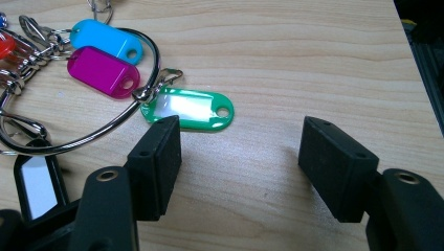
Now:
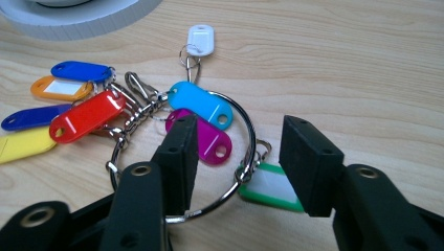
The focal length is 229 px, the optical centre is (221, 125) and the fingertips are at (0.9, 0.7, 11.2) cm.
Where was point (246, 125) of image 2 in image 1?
[154, 55]
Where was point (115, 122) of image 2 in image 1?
[1, 64]
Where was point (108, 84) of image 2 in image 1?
out of view
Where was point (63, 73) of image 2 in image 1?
out of view
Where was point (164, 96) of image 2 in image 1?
[66, 39]
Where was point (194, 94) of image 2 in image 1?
[99, 31]
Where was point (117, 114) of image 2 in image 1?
[3, 55]
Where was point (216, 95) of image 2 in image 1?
[125, 32]
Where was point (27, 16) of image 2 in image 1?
out of view
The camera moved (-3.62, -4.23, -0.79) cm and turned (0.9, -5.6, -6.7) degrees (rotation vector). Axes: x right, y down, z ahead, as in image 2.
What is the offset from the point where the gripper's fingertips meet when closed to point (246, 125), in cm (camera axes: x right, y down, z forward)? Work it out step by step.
Match in image 1: (154, 55)
Lens distortion: small
Without the rotation = (154, 55) rotated by (-0.9, 5.6, 6.7) degrees = (186, 55)
Disparity in y = 55 − 125 = -70 px
Pixels from centre = 55 − 125 = -70 px
Depth = (focal length × move down − pixels from centre × move ahead) / disparity = (229 × (-4.23) − (-70) × (-0.79)) / (-70) = (-968.67 − 55.3) / (-70) = -1023.97 / (-70) = 14.6 cm
Right of the camera = (x − centre x) × depth / focal length = (246 − 221) × 14.6 / 229 = 1.6 cm
Down from the camera = (y − centre y) × depth / focal length = (125 − 125) × 14.6 / 229 = 0.0 cm
Offset = (right, down, depth) − fingertips = (1.6, 0.0, 14.6) − (0.9, 0.7, 11.2) = (0.7, -0.7, 3.4) cm
If I closed now, would that point be between the fingertips? no
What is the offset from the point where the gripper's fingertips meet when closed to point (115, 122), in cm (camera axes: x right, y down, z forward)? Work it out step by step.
Match in image 1: (1, 64)
Lens distortion: small
Without the rotation = (1, 64) rotated by (-0.9, 5.6, 6.7) degrees = (49, 51)
Disparity in y = 51 − 122 = -71 px
Pixels from centre = 51 − 125 = -74 px
Depth = (focal length × move down − pixels from centre × move ahead) / disparity = (229 × (-4.23) − (-74) × (-0.79)) / (-71) = (-968.67 − 58.46) / (-71) = -1027.13 / (-71) = 14.5 cm
Right of the camera = (x − centre x) × depth / focal length = (115 − 221) × 14.5 / 229 = -6.7 cm
Down from the camera = (y − centre y) × depth / focal length = (122 − 125) × 14.5 / 229 = -0.2 cm
Offset = (right, down, depth) − fingertips = (-6.7, -0.2, 14.5) − (0.9, 0.7, 11.2) = (-7.6, -0.9, 3.3) cm
If I closed now, would that point be between the fingertips? no
